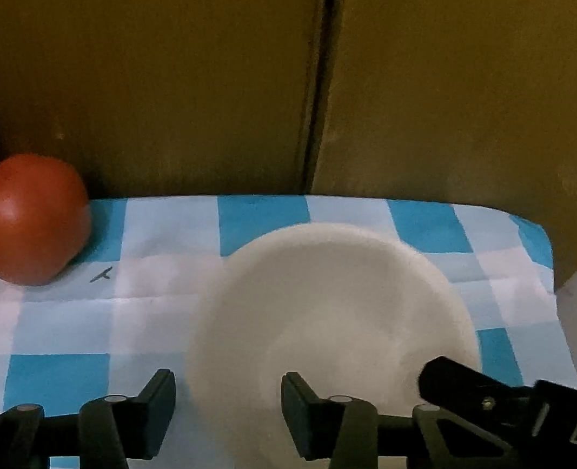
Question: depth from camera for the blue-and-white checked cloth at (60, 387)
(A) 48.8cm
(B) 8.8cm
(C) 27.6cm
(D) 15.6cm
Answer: (D)

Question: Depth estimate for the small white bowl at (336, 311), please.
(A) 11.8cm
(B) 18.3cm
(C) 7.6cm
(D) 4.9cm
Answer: (B)

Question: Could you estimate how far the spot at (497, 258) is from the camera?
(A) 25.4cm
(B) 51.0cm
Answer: (A)

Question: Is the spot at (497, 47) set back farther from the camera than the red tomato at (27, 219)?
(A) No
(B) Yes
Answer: (B)

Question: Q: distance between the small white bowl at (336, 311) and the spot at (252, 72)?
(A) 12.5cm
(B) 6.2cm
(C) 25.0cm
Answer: (A)

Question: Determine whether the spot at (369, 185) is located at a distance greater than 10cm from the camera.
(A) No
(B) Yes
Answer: (B)

